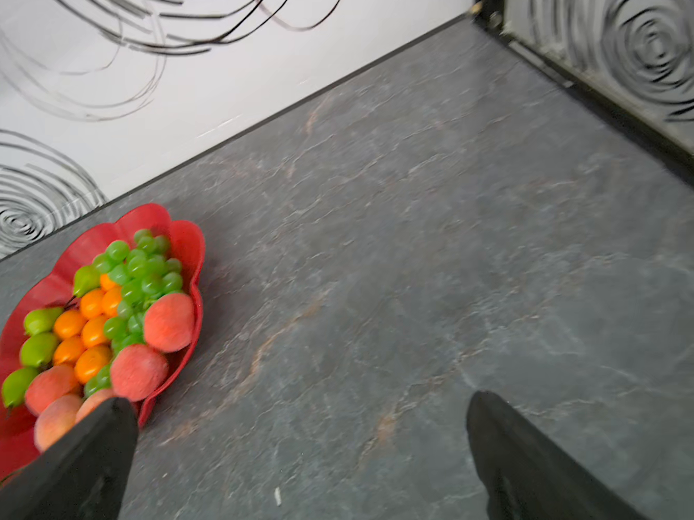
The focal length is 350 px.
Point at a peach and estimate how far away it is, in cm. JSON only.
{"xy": [171, 314], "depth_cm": 27.8}
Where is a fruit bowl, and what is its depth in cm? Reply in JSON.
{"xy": [0, 429], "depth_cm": 30.9}
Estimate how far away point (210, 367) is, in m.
0.309
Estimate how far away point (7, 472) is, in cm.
27.9
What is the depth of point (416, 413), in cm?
23.2
